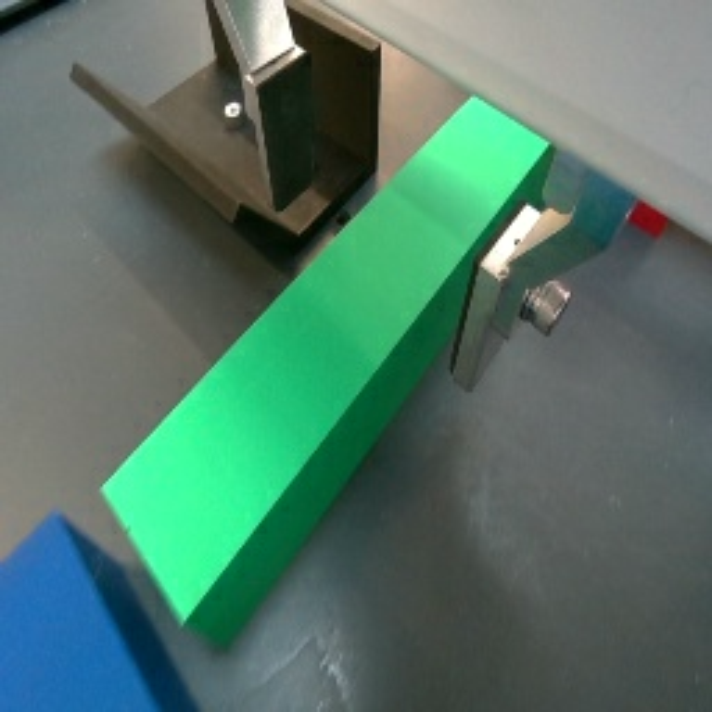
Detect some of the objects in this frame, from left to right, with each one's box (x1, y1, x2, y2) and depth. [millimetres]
1. blue block: [0, 515, 197, 712], 96 mm
2. dark metal channel bracket: [72, 0, 381, 242], 228 mm
3. green rectangular block: [103, 100, 551, 645], 111 mm
4. red block: [629, 200, 668, 239], 197 mm

